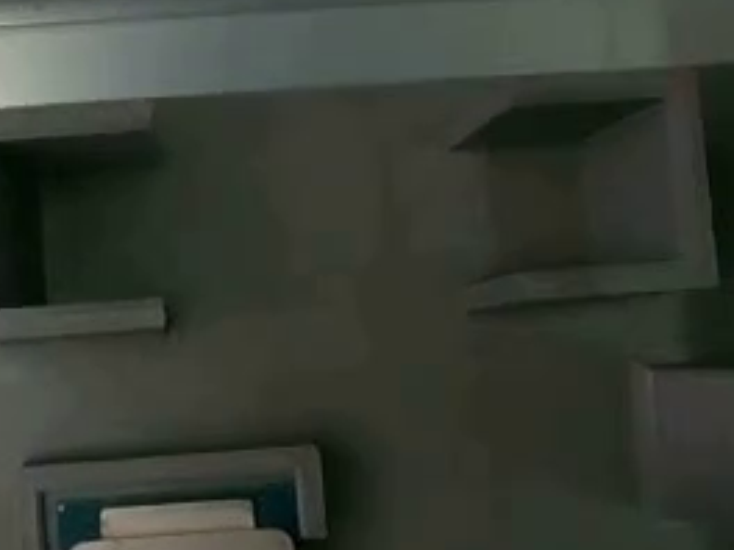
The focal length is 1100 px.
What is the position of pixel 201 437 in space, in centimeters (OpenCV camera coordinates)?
(-3.3, 3.2, 21.6)

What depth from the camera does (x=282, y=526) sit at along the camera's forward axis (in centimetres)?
20.7

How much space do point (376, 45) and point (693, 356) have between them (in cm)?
9.1

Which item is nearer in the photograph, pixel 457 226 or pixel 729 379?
pixel 729 379

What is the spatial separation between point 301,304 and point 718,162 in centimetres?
9.1

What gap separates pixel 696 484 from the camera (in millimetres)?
217

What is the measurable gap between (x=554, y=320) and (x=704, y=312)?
0.03 meters

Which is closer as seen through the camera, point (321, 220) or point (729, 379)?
point (729, 379)

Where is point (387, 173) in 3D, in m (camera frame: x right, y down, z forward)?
(0.004, -0.020, 0.227)

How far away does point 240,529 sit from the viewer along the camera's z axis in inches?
8.03

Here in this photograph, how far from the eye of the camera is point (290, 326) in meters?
0.22

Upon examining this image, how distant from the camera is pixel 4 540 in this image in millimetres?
206

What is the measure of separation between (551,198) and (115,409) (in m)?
0.10

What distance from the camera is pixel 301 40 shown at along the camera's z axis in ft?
0.76

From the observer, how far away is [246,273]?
0.22 m

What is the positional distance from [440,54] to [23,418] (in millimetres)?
114

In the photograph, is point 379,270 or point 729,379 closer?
point 729,379

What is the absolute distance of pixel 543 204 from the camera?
0.23 m

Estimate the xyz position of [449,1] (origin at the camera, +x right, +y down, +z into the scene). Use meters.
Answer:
(0.017, -0.058, 0.239)

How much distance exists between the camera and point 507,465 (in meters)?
0.23
